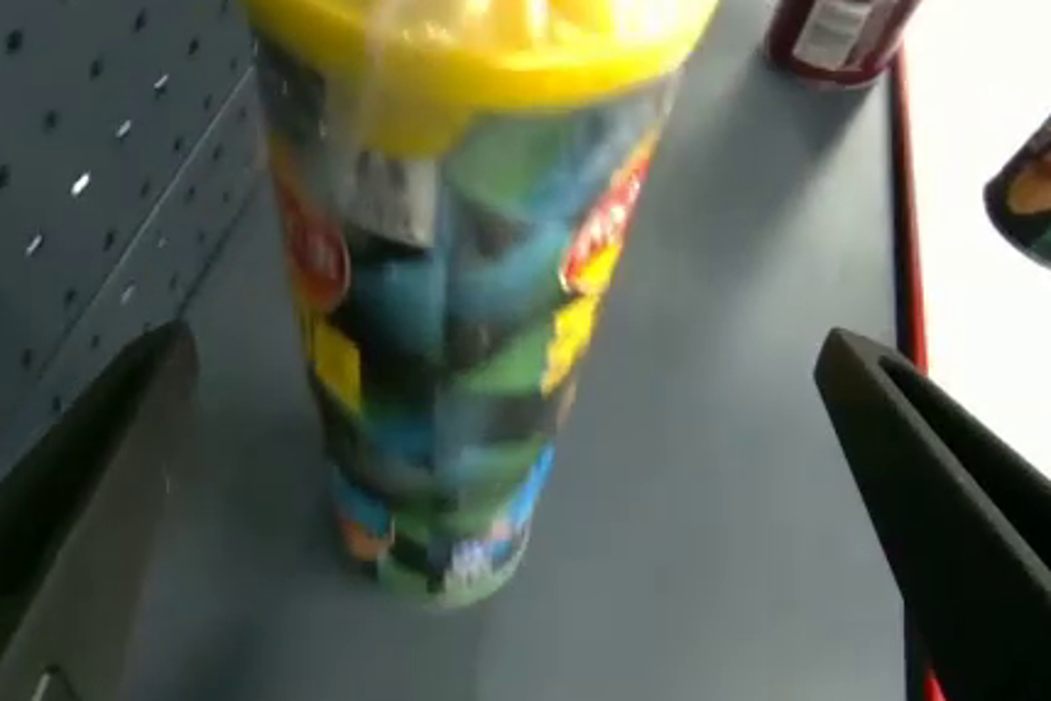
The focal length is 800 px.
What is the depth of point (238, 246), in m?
0.350
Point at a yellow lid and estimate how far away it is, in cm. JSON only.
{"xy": [478, 20], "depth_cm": 9.5}
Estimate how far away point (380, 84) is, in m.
0.100
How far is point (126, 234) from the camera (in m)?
0.281
